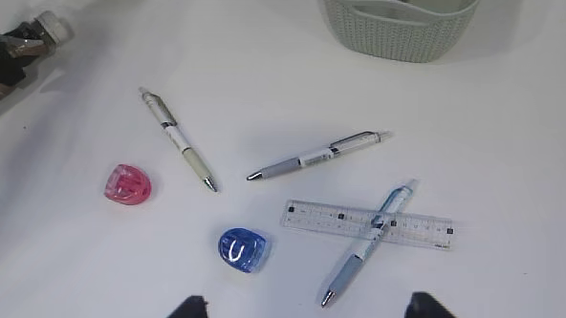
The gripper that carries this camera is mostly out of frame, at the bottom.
To bring the tool in line with the grey pen at (361, 140), nudge it right.
Only counting the approach direction, the pen holder at (402, 29) is forward of the fingertip plane by 0.358m.
The side-to-side move that centers the gripper on the pen holder at (402, 29) is 0.098m to the right.
